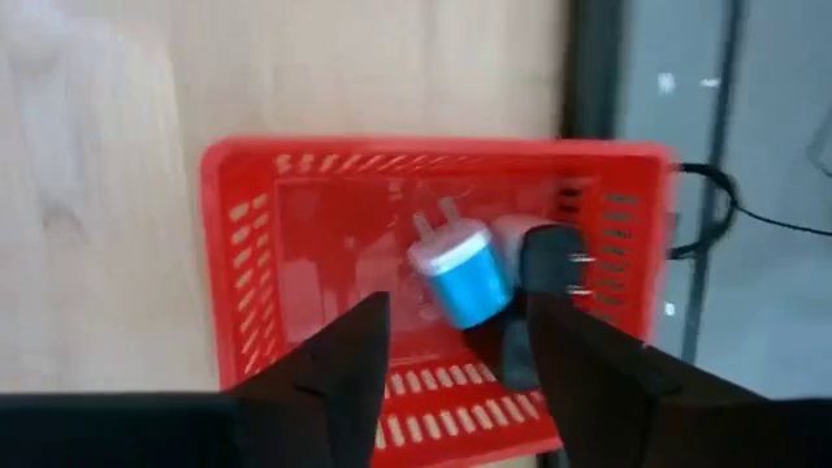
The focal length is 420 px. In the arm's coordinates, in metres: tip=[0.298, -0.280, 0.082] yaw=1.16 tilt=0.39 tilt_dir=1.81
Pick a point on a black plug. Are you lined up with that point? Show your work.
Black plug: pixel (557, 264)
Going straight down, the gripper lands at: (389, 259)
Error right in the picture ~ 0.058 m
Error up in the picture ~ 0.001 m
Picture right, in the arm's axes = (cos(yaw), sin(yaw)) = (cos(1.16), sin(1.16)) = (0.399, 0.917)
Picture up, in the arm's axes = (-sin(yaw), cos(yaw)) = (-0.917, 0.399)
Move = error right * picture right + error up * picture up = 0.058 * (0.399, 0.917) + 0.001 * (-0.917, 0.399) = (0.022, 0.054) m
New position = tip + move = (0.298, -0.280) + (0.022, 0.054) = (0.320, -0.226) m
Distance to move = sqrt(0.022**2 + 0.054**2) = 0.058 m
Lined up (within 0.02 m)? 0.058 >= 0.02, so no
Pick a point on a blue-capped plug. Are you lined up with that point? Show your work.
Blue-capped plug: pixel (463, 276)
Going straight down, the gripper lands at: (389, 259)
Error right in the picture ~ 0.020 m
Error up in the picture ~ -0.001 m
Picture right, in the arm's axes = (cos(yaw), sin(yaw)) = (cos(1.16), sin(1.16)) = (0.399, 0.917)
Picture up, in the arm's axes = (-sin(yaw), cos(yaw)) = (-0.917, 0.399)
Move = error right * picture right + error up * picture up = 0.020 * (0.399, 0.917) + (-0.001) * (-0.917, 0.399) = (0.009, 0.018) m
New position = tip + move = (0.298, -0.280) + (0.009, 0.018) = (0.307, -0.262) m
Distance to move = sqrt(0.009**2 + 0.018**2) = 0.02012 m
Lined up (within 0.02 m)? 0.02012 >= 0.02, so no
